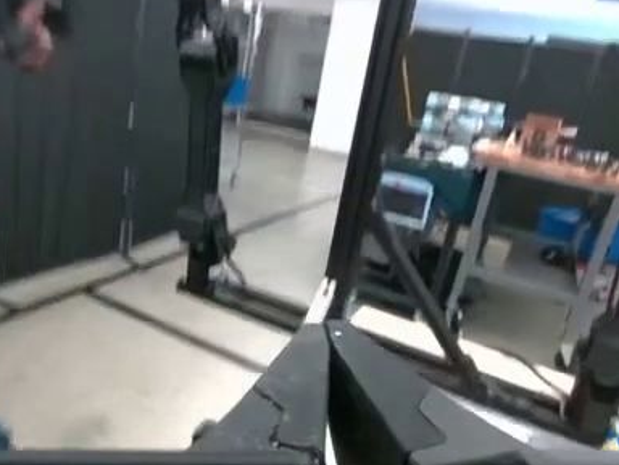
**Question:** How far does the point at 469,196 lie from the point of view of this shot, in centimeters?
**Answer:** around 268.5 centimeters

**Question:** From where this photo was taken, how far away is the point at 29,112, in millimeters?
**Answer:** around 2253 millimeters

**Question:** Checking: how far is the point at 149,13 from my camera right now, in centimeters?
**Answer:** around 269.1 centimeters

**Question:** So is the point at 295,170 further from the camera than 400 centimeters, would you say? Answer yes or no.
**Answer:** yes

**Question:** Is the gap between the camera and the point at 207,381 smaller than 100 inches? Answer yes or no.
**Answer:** yes

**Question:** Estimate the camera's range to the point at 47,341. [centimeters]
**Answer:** around 202.4 centimeters

